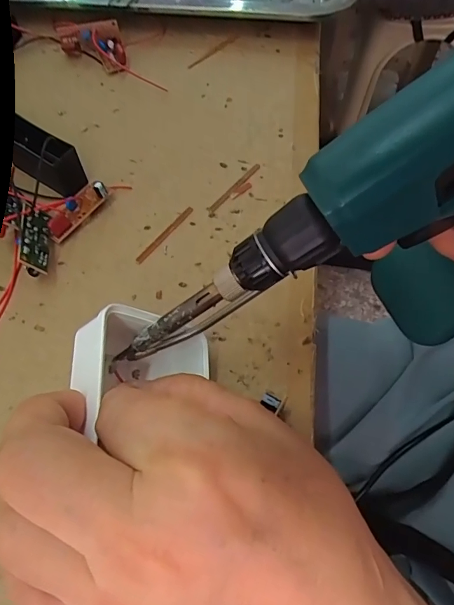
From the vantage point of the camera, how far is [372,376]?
381 mm

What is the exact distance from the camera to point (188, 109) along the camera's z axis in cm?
29.8

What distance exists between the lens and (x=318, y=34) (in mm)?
325

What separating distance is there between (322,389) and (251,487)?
292 mm

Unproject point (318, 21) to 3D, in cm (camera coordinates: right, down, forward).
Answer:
(6.8, -20.8, 31.9)

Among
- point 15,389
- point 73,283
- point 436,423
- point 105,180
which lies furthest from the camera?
point 436,423

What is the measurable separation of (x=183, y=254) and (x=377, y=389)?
232 mm

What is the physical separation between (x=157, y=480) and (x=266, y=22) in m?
0.34

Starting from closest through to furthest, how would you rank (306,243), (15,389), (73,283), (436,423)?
(306,243), (15,389), (73,283), (436,423)

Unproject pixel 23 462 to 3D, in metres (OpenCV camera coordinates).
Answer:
(-0.052, 0.041, 0.110)

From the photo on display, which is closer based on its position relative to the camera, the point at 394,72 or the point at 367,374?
the point at 367,374

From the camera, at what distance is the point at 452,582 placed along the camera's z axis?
0.28m

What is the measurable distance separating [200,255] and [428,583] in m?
0.28

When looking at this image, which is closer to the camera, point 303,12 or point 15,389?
point 15,389

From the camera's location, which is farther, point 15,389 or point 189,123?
point 189,123

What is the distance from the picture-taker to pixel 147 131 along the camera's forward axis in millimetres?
284

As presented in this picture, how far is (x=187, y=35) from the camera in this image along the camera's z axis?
331 mm

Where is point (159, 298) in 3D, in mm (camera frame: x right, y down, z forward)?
(-36, -2, 230)

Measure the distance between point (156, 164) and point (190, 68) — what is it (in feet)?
0.32

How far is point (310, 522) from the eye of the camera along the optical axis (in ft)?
0.40

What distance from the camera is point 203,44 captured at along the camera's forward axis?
32.9cm

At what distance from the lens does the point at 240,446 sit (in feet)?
0.38
